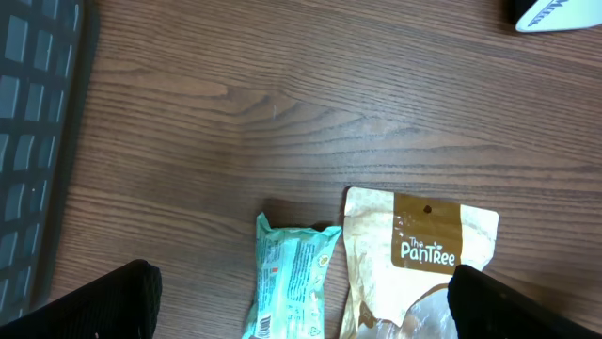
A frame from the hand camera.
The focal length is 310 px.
(1) If the next step is grabbing the PanTree pouch near (412,235), which way, right or left in the camera image, should the gripper head?
Solution: right
(2) Moving the PanTree pouch near (412,235) only sideways to close the gap with the teal packet near (293,250), does it go left or right?
Solution: left
